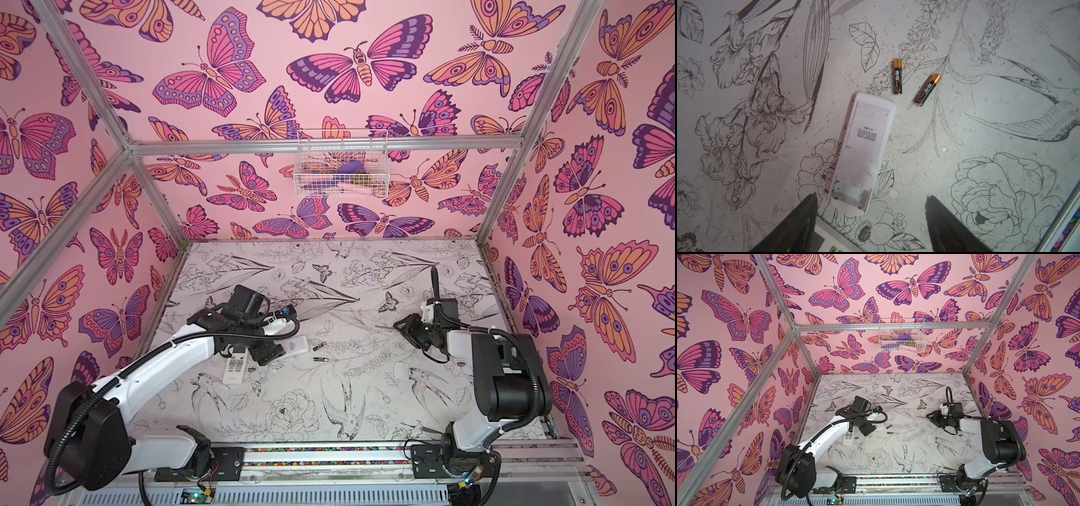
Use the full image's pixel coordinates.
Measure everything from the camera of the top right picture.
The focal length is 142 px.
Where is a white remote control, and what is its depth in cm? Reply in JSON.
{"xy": [864, 150], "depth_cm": 18.0}
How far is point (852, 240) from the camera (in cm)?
19.9
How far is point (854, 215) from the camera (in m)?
0.181
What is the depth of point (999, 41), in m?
0.182
